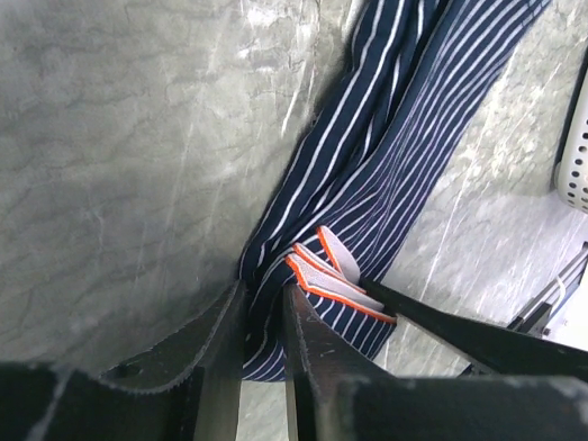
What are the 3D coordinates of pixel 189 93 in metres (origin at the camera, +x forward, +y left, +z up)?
(0.118, 0.028, 0.034)

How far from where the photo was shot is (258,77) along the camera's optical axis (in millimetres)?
132

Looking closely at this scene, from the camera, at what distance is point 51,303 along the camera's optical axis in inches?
4.25

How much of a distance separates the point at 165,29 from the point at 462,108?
14.8 cm

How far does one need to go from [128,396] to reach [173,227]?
90 millimetres

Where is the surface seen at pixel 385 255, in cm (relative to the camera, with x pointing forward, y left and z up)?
(20.5, -4.2, -1.7)

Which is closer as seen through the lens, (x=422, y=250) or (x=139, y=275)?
(x=139, y=275)

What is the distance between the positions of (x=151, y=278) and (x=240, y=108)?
56 millimetres

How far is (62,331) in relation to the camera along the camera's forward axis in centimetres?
11.2

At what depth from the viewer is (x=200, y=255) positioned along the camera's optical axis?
0.138m

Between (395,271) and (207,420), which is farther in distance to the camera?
(395,271)

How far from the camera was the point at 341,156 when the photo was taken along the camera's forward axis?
162mm

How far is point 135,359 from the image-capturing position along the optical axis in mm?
80

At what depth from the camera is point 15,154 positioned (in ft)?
0.304

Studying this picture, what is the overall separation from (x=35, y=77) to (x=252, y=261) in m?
0.085

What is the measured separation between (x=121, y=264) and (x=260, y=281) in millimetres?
51

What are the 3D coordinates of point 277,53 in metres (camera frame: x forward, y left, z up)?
(0.135, 0.005, 0.050)

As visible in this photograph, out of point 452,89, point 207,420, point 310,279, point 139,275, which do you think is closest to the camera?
point 207,420

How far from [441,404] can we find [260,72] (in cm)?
11.8

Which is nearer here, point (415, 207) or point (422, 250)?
point (415, 207)

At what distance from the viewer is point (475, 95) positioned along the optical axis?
0.693 feet

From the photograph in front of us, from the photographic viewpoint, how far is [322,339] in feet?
0.306

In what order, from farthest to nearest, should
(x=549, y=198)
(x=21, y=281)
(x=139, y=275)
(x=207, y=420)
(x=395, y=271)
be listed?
1. (x=549, y=198)
2. (x=395, y=271)
3. (x=139, y=275)
4. (x=21, y=281)
5. (x=207, y=420)
